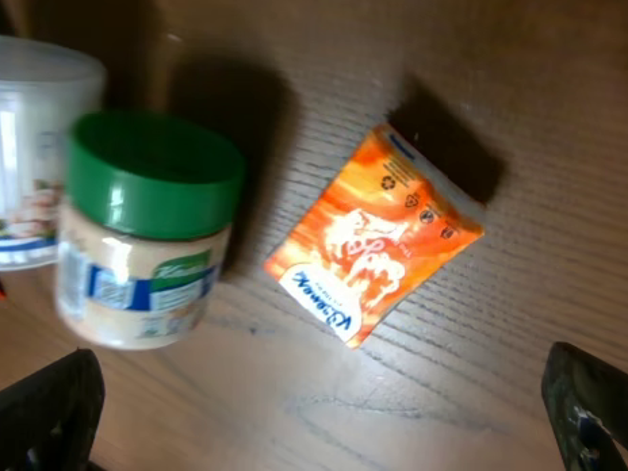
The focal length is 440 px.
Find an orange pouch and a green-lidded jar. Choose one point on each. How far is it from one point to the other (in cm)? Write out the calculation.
Orange pouch: pixel (386, 228), depth ≈ 14.9 cm
Green-lidded jar: pixel (157, 171), depth ≈ 14.9 cm
Offset in the image plane ≈ 8.0 cm
Depth offset = 14.9 - 14.9 = 0.0 cm
Straight-line distance = √(offset in the image plane² + depth offset²) = √(8.0² + 0.0²) = 8.0 cm
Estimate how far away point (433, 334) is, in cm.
19.3
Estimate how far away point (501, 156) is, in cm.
15.8
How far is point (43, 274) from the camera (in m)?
0.282
